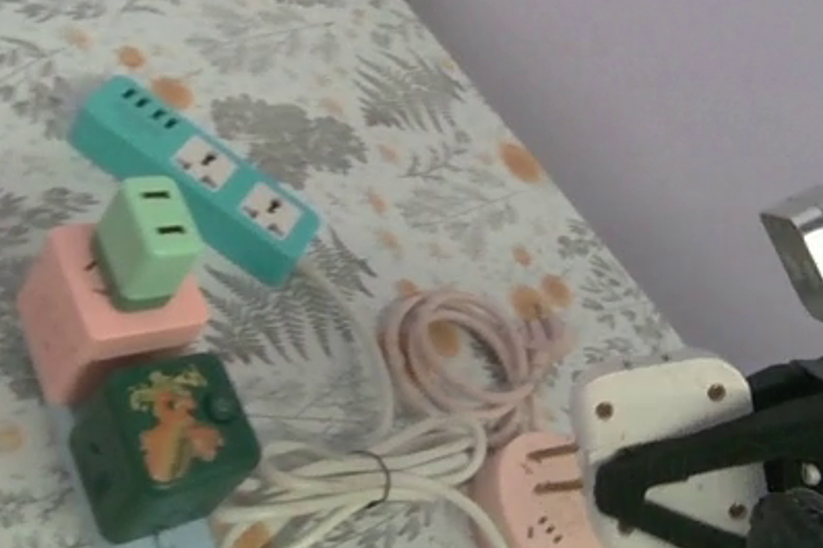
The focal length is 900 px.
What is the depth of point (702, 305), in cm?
79.7
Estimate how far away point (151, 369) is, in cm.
37.1
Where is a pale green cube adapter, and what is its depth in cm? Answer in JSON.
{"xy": [145, 234], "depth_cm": 35.5}
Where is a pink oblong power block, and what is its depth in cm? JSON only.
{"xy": [89, 338], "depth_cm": 36.7}
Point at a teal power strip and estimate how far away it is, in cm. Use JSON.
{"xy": [133, 135], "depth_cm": 53.2}
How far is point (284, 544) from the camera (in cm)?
44.3
